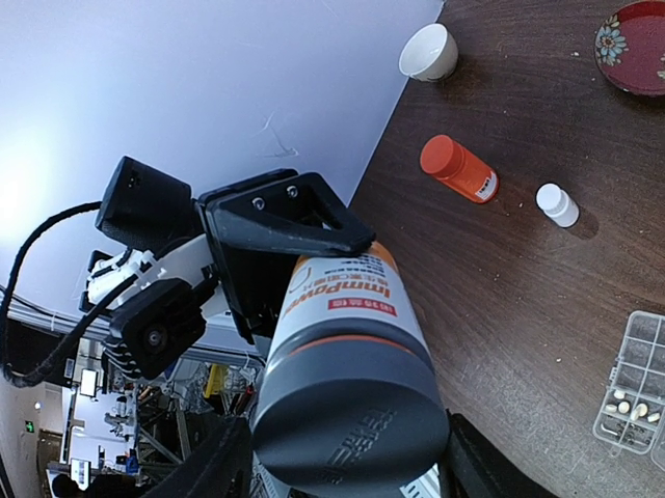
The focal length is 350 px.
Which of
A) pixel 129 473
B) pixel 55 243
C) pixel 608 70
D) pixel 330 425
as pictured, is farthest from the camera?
pixel 129 473

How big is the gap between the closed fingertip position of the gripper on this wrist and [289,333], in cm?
3.4

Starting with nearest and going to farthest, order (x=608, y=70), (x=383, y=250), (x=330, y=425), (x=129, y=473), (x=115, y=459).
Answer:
(x=330, y=425) → (x=383, y=250) → (x=608, y=70) → (x=129, y=473) → (x=115, y=459)

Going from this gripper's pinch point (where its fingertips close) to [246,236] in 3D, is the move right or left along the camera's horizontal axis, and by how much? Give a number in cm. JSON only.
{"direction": "left", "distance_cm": 4.4}

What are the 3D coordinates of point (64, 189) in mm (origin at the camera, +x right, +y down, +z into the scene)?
(-513, -108, 520)

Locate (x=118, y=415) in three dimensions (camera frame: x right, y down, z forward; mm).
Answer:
(-2428, 1880, 3081)

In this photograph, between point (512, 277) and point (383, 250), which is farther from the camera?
point (512, 277)

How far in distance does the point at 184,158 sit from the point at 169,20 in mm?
266

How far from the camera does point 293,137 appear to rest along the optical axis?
683mm

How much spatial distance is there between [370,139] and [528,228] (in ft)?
1.48

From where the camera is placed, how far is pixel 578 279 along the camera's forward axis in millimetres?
319

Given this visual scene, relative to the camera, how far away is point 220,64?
566 mm

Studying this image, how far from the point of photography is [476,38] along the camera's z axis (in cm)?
52.7

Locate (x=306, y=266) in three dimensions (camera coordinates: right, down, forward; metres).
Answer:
(-0.013, 0.008, 0.141)

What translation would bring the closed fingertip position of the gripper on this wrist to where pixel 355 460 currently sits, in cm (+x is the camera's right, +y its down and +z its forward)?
(0.3, -0.1, -1.5)

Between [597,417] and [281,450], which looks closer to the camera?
[281,450]

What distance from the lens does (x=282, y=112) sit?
652 mm

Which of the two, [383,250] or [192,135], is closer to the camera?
[383,250]

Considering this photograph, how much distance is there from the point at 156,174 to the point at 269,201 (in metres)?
0.11

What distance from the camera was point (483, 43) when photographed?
0.51 meters

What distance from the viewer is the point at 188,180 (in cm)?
62.6

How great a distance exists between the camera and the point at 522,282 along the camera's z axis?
1.239 ft

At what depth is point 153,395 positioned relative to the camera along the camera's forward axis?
11.119 ft

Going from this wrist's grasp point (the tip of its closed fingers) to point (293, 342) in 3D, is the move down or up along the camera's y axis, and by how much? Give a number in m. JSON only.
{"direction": "up", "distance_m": 0.030}

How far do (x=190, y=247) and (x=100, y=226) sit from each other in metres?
0.10

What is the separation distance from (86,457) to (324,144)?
3945 millimetres

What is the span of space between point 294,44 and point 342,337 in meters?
0.67
